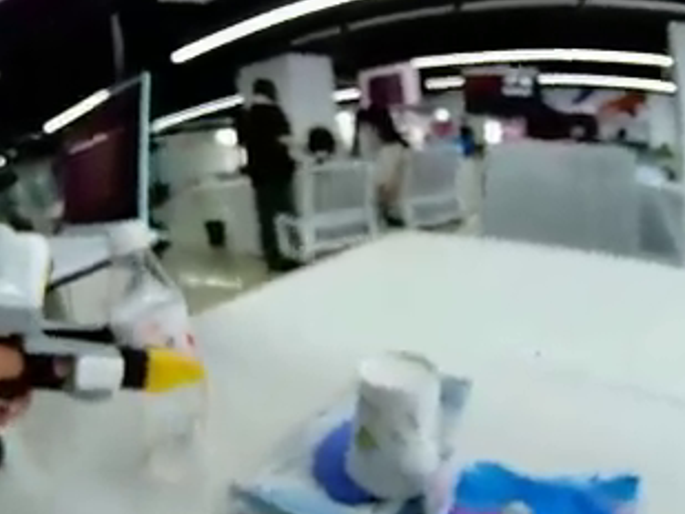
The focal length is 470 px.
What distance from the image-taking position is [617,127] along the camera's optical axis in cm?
477.6

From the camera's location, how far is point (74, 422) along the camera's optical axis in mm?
417

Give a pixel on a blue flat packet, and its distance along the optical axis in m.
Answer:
(307, 486), 0.307 m

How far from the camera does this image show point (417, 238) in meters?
1.149

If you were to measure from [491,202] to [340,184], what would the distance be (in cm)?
157.5

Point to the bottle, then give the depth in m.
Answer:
(156, 313), 0.307 m

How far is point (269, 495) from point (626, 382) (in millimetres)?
385

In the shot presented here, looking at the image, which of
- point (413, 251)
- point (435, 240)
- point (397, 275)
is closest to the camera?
point (397, 275)

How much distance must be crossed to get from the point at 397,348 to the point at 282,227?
2.453 metres

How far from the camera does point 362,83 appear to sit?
3.653m

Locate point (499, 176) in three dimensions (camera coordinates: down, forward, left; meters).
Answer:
(-0.246, 1.299, -0.455)

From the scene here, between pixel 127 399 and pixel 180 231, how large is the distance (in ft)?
16.088

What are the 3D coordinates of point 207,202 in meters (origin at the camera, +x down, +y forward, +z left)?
(-0.631, 5.036, 1.459)

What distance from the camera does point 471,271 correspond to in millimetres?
845

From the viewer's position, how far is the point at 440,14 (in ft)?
16.442

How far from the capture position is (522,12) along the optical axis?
15.897 feet

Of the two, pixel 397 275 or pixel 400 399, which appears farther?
pixel 397 275

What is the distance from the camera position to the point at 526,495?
228mm

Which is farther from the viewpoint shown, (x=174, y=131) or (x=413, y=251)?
(x=174, y=131)
